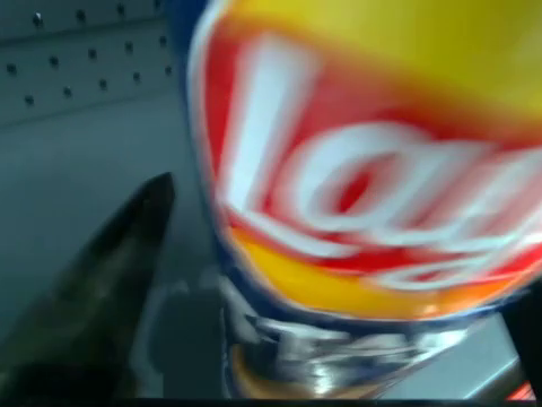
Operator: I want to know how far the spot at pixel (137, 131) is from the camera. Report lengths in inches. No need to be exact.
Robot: Approximately 10 in
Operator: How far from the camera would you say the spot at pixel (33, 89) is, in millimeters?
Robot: Approximately 252 mm
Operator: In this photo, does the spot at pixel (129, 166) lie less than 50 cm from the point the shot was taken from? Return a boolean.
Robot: True
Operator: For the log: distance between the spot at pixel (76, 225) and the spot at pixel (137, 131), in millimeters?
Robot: Approximately 82 mm
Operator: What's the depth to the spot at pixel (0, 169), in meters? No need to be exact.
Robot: Approximately 0.23 m
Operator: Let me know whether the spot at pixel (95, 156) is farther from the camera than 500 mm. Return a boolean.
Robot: False
